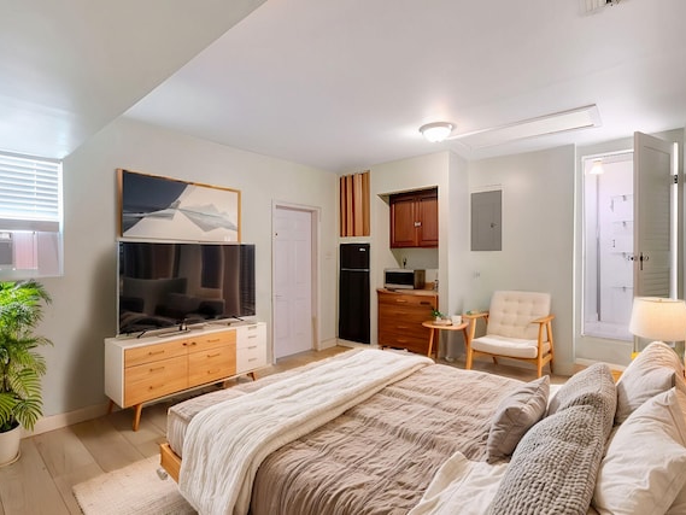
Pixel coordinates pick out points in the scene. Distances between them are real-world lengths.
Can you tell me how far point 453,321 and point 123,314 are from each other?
3283 mm

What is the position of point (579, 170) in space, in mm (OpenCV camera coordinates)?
(2658, -977, 4053)

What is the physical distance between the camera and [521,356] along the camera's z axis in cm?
358

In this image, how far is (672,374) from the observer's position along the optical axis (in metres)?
1.30

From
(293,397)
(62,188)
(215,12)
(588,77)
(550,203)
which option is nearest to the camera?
(215,12)

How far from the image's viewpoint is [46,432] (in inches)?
109

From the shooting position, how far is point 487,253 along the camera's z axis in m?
4.63

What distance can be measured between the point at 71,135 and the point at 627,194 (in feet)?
18.4

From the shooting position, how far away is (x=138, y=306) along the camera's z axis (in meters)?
2.99

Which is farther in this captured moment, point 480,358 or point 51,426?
point 480,358

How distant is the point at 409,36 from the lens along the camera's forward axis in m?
1.97

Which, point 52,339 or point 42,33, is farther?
point 52,339

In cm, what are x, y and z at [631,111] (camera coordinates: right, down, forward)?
(241, -122, 302)

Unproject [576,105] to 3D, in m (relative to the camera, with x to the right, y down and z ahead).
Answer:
(1.86, -1.21, 2.86)

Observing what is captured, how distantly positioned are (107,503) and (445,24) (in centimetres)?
313

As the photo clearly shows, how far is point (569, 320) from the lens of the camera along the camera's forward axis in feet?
13.1

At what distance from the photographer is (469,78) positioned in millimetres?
2441

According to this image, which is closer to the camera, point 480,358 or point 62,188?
point 62,188

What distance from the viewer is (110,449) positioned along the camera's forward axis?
8.33 ft

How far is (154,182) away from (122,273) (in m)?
0.93

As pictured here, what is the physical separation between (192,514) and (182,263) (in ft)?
6.50

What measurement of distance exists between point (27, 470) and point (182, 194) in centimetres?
235

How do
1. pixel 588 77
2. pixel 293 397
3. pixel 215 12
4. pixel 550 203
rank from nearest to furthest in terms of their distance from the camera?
1. pixel 215 12
2. pixel 293 397
3. pixel 588 77
4. pixel 550 203
